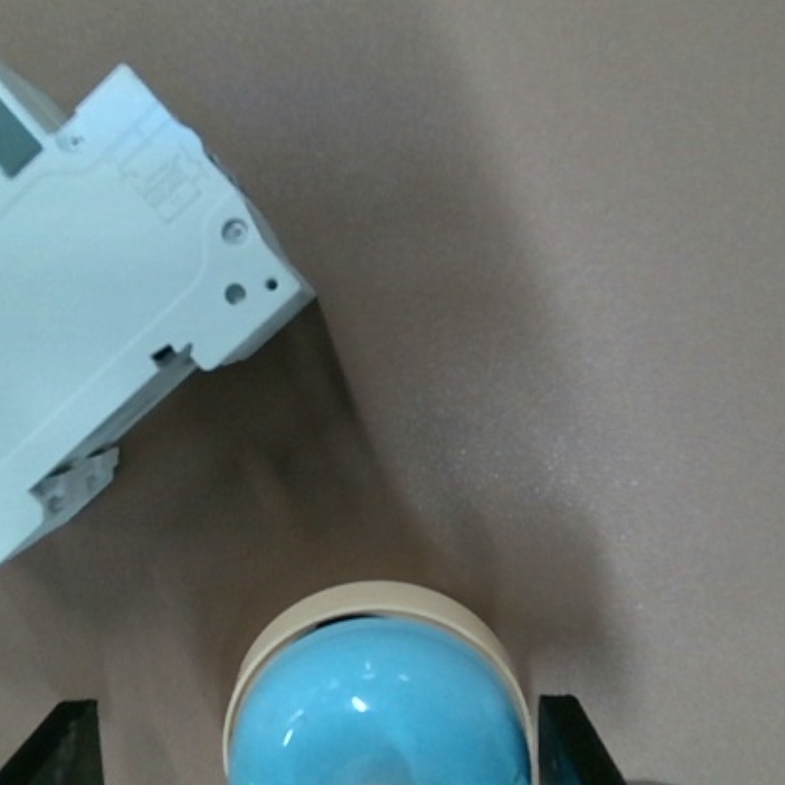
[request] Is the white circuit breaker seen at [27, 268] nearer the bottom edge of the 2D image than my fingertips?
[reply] No.
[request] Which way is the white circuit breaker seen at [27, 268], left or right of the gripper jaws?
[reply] Left, no doubt.
